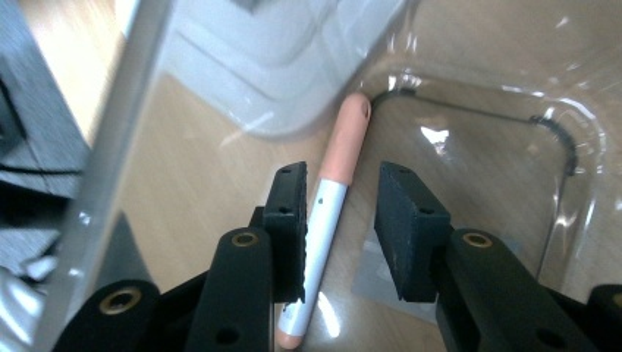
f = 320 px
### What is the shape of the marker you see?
It is long, thin and cylindrical.

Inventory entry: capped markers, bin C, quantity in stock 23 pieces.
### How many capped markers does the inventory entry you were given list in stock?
The entry lists 23 pieces in stock.

### What's the distance between pixel (x=323, y=150) and the pink-capped marker at (x=329, y=213) (mm)? Tell me briefly.
Close to 37 millimetres.

### Depth reading at pixel (x=279, y=119) (mm)? Tell me briefly.
Estimated at 183 millimetres.

### Depth estimate for the pink-capped marker at (x=329, y=213), please. I need it in mm. Tell me briefly.
Depth: 168 millimetres.

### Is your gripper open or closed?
It is open

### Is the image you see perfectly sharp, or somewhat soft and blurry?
Somewhat soft and blurry

### Need to know how much deeper pixel (x=91, y=97) is than pixel (x=536, y=153). I need it in mm. Tell me briefly.
Roughly 68 millimetres farther from the camera.

